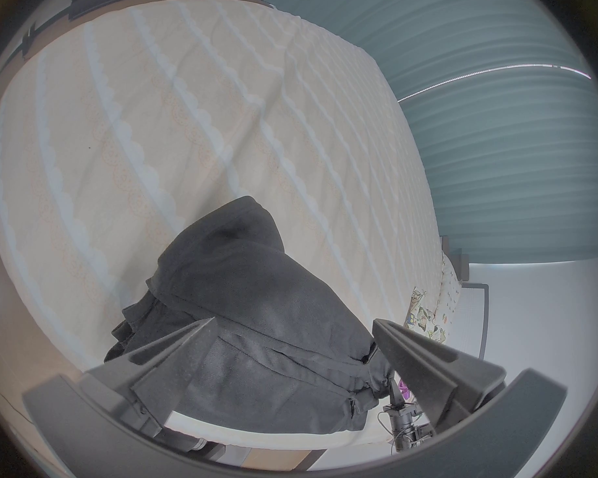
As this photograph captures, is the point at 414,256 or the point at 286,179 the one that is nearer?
the point at 286,179

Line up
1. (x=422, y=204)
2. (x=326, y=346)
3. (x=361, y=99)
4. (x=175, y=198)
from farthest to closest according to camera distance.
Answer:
(x=422, y=204) → (x=361, y=99) → (x=326, y=346) → (x=175, y=198)

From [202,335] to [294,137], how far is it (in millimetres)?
245

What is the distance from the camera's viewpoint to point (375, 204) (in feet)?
1.16

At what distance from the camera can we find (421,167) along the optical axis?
84.0cm

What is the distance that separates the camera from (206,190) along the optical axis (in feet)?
0.47

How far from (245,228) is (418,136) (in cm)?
157.2

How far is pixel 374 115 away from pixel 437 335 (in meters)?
0.84

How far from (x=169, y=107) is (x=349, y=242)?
12.08 inches

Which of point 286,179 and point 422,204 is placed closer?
point 286,179

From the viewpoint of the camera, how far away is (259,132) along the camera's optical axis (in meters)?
0.18

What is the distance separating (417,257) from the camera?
0.59m

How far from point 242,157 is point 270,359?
227 mm

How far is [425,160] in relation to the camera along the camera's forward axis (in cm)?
113.8

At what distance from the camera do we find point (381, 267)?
36.1cm

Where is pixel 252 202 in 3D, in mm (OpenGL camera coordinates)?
(-43, 34, -150)

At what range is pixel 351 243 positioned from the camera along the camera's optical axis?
0.941 feet

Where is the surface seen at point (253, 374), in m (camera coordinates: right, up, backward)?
(-0.048, -0.148, -0.150)

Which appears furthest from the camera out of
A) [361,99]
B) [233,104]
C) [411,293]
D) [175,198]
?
[411,293]

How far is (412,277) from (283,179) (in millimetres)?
587

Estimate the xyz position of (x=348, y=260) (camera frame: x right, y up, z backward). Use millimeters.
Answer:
(83, -37, -279)

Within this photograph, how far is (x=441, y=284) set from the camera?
1.03 meters

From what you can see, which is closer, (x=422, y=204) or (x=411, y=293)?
(x=411, y=293)
